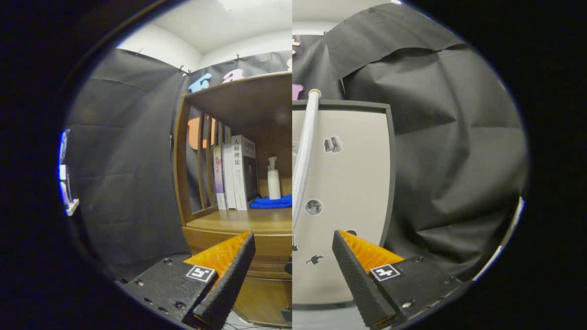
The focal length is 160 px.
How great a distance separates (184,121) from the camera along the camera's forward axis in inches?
13.19

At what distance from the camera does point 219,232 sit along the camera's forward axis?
11.07 inches

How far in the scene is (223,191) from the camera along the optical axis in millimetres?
475

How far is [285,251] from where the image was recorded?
26.0 centimetres

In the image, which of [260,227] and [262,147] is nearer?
[260,227]

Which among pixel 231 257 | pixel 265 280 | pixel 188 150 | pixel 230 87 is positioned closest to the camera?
pixel 231 257

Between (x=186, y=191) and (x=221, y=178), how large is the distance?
0.505ft

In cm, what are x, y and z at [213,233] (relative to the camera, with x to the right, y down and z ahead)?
(-17.3, 16.6, 27.9)

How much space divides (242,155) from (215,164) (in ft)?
0.325

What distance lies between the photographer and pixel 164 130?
907 millimetres

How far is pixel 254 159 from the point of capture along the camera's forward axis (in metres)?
0.618

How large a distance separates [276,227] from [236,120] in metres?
0.481

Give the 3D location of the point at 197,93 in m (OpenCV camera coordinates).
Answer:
(-0.263, -0.227, 0.328)

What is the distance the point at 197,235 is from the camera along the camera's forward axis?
0.282 metres

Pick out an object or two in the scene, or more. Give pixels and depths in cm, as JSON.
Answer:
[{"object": "folded blue cloth", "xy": [272, 202], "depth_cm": 48.5}, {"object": "drawer", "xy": [267, 244], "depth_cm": 26.4}, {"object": "wooden cabinet", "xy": [233, 220], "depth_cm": 35.0}, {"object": "white pump bottle", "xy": [273, 178], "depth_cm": 58.4}]

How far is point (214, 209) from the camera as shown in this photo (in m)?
0.447

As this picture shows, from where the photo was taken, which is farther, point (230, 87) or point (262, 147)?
point (262, 147)

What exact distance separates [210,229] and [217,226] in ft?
0.063
